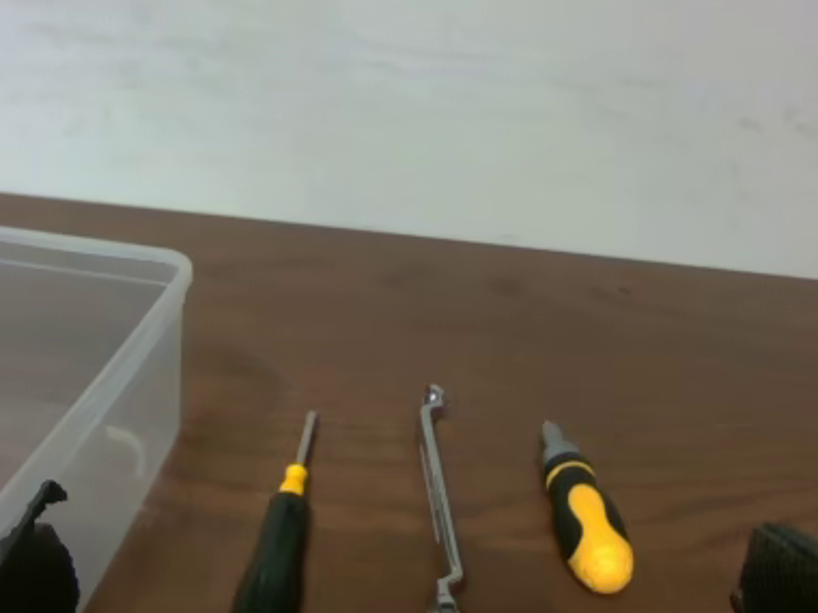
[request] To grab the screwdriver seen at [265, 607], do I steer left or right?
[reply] Left.
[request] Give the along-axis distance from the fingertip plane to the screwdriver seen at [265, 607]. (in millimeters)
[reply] 127 millimeters.
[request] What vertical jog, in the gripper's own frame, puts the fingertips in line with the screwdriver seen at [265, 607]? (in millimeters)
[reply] Down 139 millimeters.
